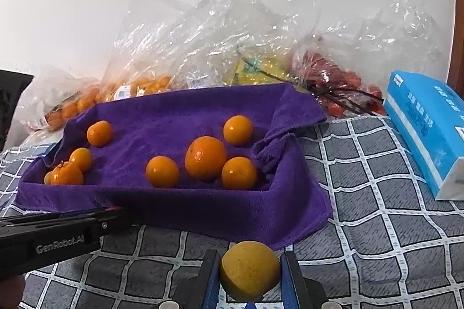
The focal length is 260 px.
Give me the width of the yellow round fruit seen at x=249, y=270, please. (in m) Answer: 0.027 metres.
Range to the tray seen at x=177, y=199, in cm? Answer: 20.0 centimetres.
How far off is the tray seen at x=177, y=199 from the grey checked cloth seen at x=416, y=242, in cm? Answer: 18.5 centimetres.
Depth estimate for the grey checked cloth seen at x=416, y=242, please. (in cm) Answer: 16.2 centimetres.
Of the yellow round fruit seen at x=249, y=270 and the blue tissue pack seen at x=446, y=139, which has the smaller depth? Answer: The yellow round fruit.
